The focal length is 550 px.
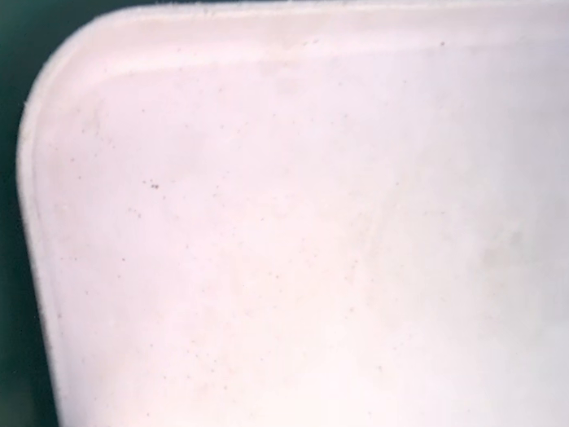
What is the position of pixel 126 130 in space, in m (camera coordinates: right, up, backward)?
(-0.037, 0.019, -0.128)

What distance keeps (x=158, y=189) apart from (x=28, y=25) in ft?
0.152

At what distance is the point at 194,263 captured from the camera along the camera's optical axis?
0.138 m

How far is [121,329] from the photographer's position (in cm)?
12.5

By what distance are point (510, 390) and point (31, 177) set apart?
17.5 cm

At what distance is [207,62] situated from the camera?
0.144 metres

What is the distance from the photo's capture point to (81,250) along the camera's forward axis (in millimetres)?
119

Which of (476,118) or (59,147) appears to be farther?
(476,118)

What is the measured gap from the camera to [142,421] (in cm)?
12.7

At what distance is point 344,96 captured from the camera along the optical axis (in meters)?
0.172

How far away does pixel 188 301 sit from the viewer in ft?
0.448

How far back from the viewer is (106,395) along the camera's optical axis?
12.1 cm

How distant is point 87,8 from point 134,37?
13 millimetres

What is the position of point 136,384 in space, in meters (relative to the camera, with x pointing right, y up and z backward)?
(-0.035, -0.039, -0.126)

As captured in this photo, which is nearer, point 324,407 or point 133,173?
point 133,173

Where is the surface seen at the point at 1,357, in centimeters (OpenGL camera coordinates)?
(-6.1, -3.0, -10.7)

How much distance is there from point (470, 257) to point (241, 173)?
9.0 cm

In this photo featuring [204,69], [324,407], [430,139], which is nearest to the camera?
[204,69]

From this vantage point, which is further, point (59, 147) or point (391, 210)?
point (391, 210)

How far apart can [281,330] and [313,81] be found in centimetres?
6.5

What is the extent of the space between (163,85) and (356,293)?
0.080m

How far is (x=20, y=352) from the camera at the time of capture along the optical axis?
4.31 inches

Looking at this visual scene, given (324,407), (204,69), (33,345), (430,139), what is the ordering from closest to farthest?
1. (33,345)
2. (204,69)
3. (324,407)
4. (430,139)
